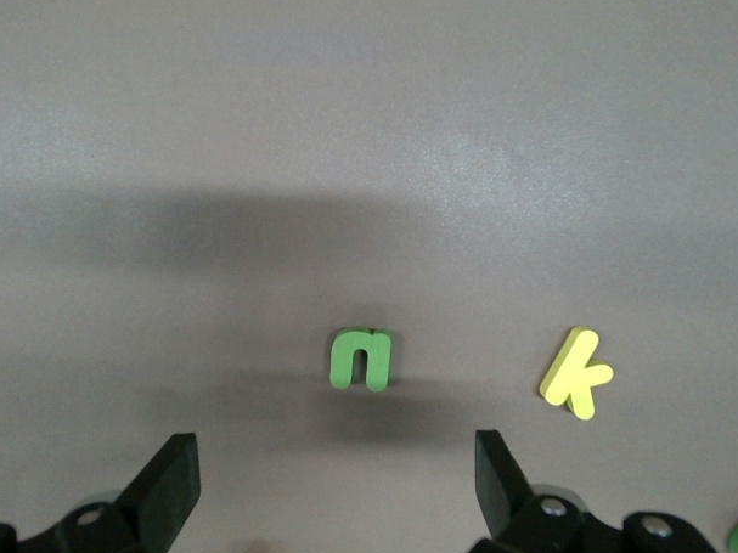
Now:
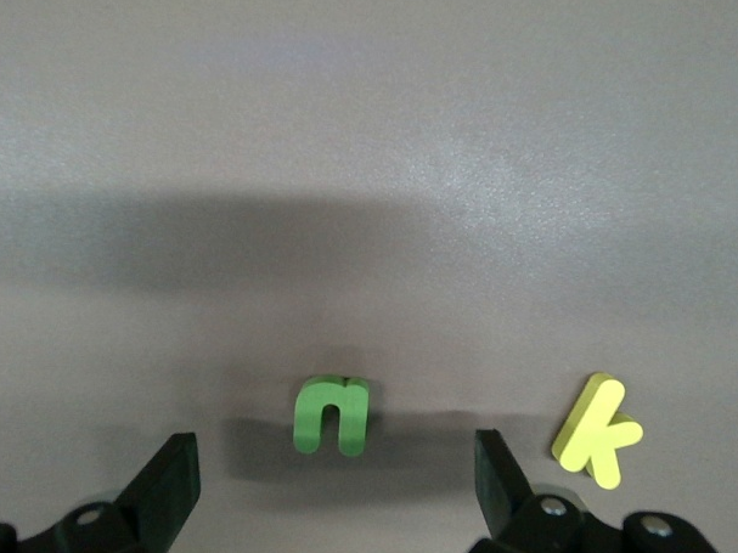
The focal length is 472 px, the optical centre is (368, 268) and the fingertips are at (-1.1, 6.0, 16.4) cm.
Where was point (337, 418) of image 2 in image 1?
[365, 360]
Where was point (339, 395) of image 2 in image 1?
[367, 342]
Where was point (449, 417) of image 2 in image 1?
[456, 362]
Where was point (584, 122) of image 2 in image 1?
[568, 120]
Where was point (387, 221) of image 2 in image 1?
[406, 202]
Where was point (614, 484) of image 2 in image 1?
[589, 415]
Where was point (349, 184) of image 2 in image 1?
[374, 170]
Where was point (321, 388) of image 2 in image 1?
[352, 336]
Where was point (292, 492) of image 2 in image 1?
[322, 426]
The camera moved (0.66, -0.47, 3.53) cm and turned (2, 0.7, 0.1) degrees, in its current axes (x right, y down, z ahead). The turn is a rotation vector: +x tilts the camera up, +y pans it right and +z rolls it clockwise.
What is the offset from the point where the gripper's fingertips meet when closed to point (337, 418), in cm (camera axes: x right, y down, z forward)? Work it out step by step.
In image 1: (365, 360)
Lens distortion: small
Corrected for the turn = (365, 360) rotated by (-2, -0.7, -0.1) degrees = (359, 377)
Disparity in y = 377 - 418 = -41 px
Pixels from centre = 377 - 268 = 109 px
Depth = (focal length · move down - pixels from centre · move ahead) / disparity = (472 · (-0.47) - 109 · 3.53) / (-41) = (-221.84 - 384.77) / (-41) = -606.61 / (-41) = 14.8 cm
Right of the camera = (x - centre x) · depth / focal length = (337 - 368) · 14.8 / 472 = -1.0 cm
Down from the camera = (y - centre y) · depth / focal length = (418 - 268) · 14.8 / 472 = 4.7 cm
From the fingertips = (right, down, depth) - fingertips = (-1.0, 4.7, 14.8) - (-1.1, 6.0, 16.4) = (0.1, -1.3, -1.6) cm
Between the fingers? maybe
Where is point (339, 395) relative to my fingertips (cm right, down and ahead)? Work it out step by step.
In image 1: (367, 342)
Lens distortion: small
Corrected for the turn = (367, 342) rotated by (-2, -0.7, -0.1) degrees = (361, 359)
Disparity in y = 359 - 395 = -36 px
Pixels from centre = 359 - 268 = 91 px
Depth = (focal length · move down - pixels from centre · move ahead) / disparity = (472 · (-0.47) - 91 · 3.53) / (-36) = (-221.84 - 321.23) / (-36) = -543.07 / (-36) = 15.1 cm
Right of the camera = (x - centre x) · depth / focal length = (339 - 368) · 15.1 / 472 = -0.9 cm
Down from the camera = (y - centre y) · depth / focal length = (395 - 268) · 15.1 / 472 = 4.1 cm
From the fingertips = (right, down, depth) - fingertips = (-0.9, 4.1, 15.1) - (-1.1, 6.0, 16.4) = (0.2, -1.9, -1.3) cm
Between the fingers? no
